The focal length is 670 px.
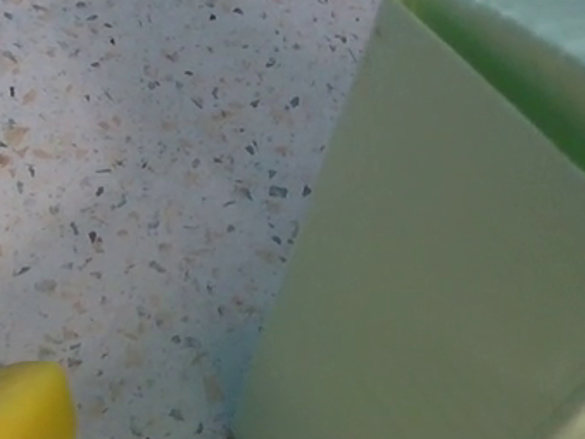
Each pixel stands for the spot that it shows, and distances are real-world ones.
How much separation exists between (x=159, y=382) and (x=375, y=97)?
8.9cm

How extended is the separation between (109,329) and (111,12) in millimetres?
80

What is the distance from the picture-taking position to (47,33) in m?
0.159

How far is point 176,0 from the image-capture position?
178mm

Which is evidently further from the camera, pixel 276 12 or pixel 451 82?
pixel 276 12

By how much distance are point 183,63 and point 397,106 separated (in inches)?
4.50

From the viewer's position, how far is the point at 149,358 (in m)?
0.139

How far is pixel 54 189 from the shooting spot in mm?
145

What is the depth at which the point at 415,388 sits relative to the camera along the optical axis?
7.9 cm

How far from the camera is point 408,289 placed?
7.4cm

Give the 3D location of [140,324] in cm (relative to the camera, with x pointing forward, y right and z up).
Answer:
(14.1, -3.0, -2.1)

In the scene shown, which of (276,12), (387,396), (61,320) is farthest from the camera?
(276,12)

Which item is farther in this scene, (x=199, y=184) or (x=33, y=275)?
(x=199, y=184)

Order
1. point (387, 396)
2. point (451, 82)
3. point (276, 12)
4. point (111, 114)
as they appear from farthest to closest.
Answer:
point (276, 12)
point (111, 114)
point (387, 396)
point (451, 82)

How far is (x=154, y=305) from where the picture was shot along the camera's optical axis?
0.144 m

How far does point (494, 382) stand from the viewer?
0.221 feet

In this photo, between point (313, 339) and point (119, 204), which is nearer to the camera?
point (313, 339)

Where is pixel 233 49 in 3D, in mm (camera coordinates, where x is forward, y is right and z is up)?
(179, -16, 46)

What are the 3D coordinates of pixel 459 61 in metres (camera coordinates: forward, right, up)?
(0.058, 0.015, 0.014)

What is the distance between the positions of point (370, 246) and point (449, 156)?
0.019m

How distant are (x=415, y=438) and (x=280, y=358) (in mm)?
30

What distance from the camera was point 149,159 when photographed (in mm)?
156

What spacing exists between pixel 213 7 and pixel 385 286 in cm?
12.7
